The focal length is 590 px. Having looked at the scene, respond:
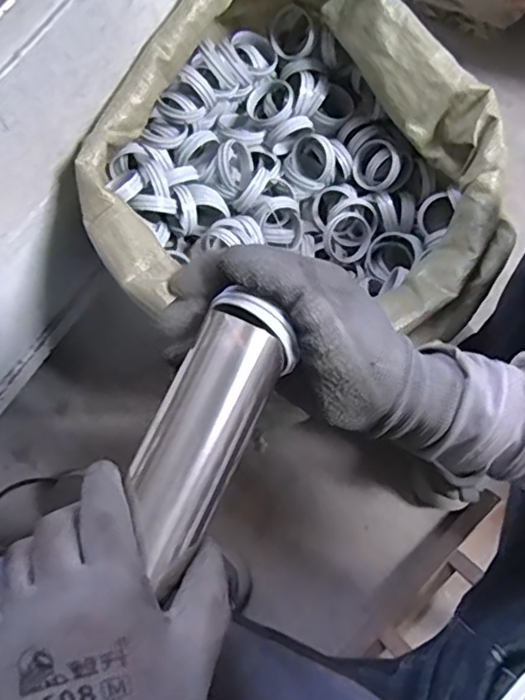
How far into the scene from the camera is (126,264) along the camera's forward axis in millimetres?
568

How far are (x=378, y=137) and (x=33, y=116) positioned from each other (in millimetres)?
380

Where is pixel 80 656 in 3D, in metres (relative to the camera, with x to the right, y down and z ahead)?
(-0.074, 0.125, 0.251)

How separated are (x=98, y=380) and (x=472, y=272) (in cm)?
57.4

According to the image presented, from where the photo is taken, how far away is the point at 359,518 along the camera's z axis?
2.726ft

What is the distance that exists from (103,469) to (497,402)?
8.71 inches

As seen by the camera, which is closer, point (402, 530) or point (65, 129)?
point (65, 129)

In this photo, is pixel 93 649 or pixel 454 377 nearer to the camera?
pixel 93 649

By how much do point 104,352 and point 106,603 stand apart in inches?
27.04

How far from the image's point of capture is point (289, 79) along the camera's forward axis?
681 millimetres

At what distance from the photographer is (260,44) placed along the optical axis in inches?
27.19

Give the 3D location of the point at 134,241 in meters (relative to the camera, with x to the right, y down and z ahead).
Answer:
(-0.124, -0.106, 0.572)

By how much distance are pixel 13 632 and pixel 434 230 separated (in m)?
0.576

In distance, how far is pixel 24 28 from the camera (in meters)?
0.472

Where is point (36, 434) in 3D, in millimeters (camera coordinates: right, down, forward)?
(-324, 119, 863)

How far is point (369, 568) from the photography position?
0.817 m

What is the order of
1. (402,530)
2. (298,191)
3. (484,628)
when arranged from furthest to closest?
(402,530) → (298,191) → (484,628)

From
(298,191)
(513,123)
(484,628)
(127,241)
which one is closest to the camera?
(484,628)

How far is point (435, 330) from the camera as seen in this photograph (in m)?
0.565

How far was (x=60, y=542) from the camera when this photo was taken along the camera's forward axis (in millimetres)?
290

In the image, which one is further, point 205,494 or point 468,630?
point 468,630

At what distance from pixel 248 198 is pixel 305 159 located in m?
0.113

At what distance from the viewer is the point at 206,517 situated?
33.6cm
